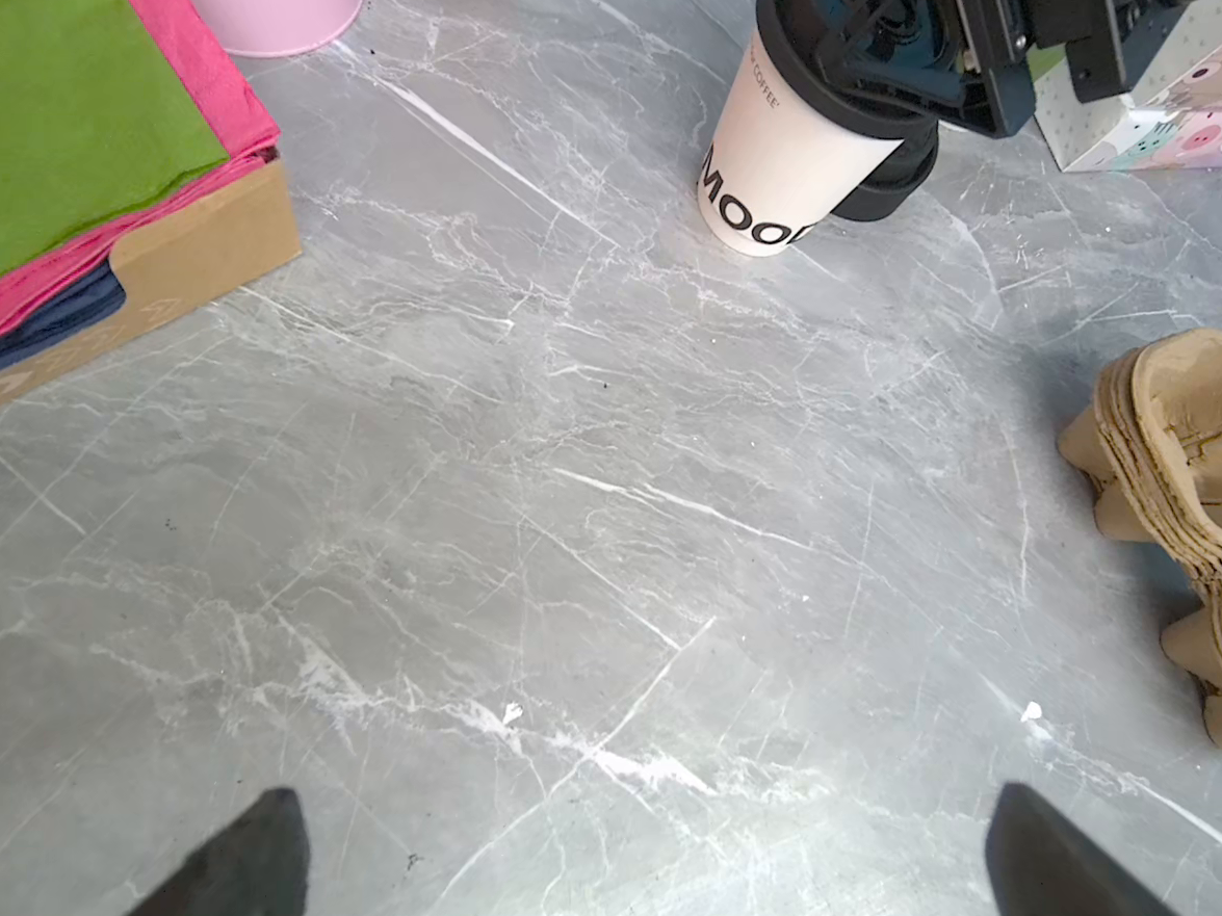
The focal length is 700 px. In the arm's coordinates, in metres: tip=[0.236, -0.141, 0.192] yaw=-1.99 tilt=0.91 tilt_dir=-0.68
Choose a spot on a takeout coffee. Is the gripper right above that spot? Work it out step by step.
Takeout coffee: at (791, 162)
Where the gripper would land: (482, 776)
Error right in the image ≈ 0.098 m
Error up in the image ≈ 0.221 m
Image right, in the arm's axes = (cos(yaw), sin(yaw)) = (cos(-1.99), sin(-1.99)) = (-0.407, -0.913)
Image up, in the arm's axes = (-sin(yaw), cos(yaw)) = (0.913, -0.407)
Move = error right · image right + error up · image up = 0.098 · (-0.407, -0.913) + 0.221 · (0.913, -0.407) = (0.162, -0.179) m
New position = tip + move = (0.236, -0.141) + (0.162, -0.179) = (0.398, -0.320) m
Length of the move = √(0.162² + (-0.179)²) = 0.241 m
Lined up (within 0.02 m)? 0.241 ≥ 0.02, so no
